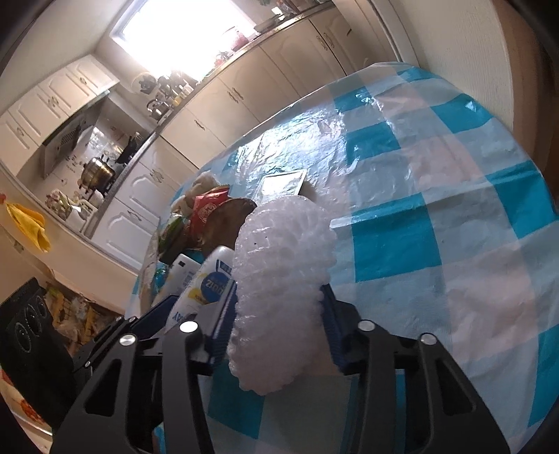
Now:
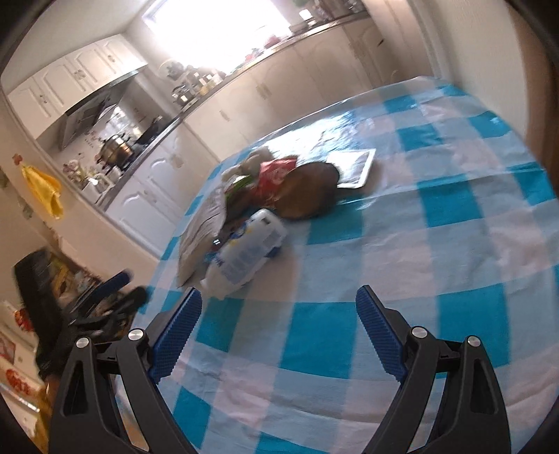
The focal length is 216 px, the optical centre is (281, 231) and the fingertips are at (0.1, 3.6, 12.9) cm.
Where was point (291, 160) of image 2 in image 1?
[222, 192]
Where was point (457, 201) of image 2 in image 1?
[404, 240]
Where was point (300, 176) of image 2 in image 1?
[218, 217]
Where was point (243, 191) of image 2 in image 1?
[181, 229]
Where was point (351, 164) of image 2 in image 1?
[280, 192]
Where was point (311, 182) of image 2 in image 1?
[229, 225]
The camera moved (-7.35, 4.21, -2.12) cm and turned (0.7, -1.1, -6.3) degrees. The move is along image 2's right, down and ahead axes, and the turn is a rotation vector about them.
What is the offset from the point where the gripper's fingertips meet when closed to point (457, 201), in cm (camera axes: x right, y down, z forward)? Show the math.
In image 1: (404, 240)
Lens distortion: too large to triangulate
Depth ≈ 14.0 cm
Right of the camera ≈ 15.3 cm
Down from the camera ≈ -2.6 cm
From the fingertips = (right, down, depth) - fingertips = (15.3, -2.6, 14.0) - (0.1, 3.6, 12.9) = (15.2, -6.2, 1.1) cm
If I closed now, would that point be between the fingertips? no
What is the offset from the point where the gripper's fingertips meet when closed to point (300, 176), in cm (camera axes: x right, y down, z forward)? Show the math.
In image 1: (218, 217)
Lens distortion: small
With the camera's turn undone = (218, 217) rotated by (-0.7, 1.1, 6.3) degrees = (224, 213)
Parallax in x = 224 - 300 = -76 px
Pixels from centre = 224 - 281 = -57 px
Depth = (focal length · move right - pixels from centre · move ahead) / parallax = (216 · (-7.35) - (-57) · (-2.12)) / (-76) = (-1587.6 - 120.84) / (-76) = -1708.44 / (-76) = 22.5 cm
Right of the camera ≈ 2.1 cm
Down from the camera ≈ -5.9 cm
From the fingertips = (right, down, depth) - fingertips = (2.1, -5.9, 22.5) - (0.1, 3.6, 12.9) = (2.0, -9.5, 9.6) cm
If I closed now, would that point be between the fingertips? no
